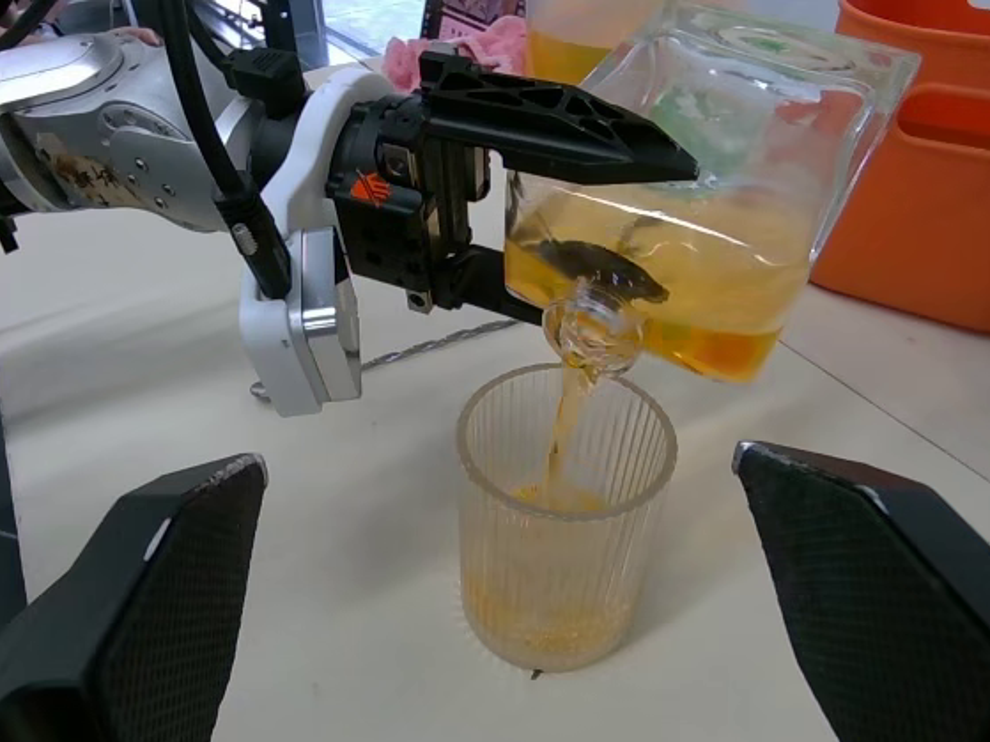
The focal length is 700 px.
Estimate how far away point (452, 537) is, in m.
0.30
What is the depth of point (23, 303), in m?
0.43
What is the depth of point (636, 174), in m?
0.19
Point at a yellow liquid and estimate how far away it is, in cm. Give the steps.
Position in the image: (728, 255)
Edge pixels: (543, 203), (788, 307)
Span in the image = √((788 - 543)² + (307 - 203)²) = 266 px
Actual span ≈ 7.4 cm
Depth = focal length × actual span / span in the image = 700 × 7.4 / 266 = 19.5 cm
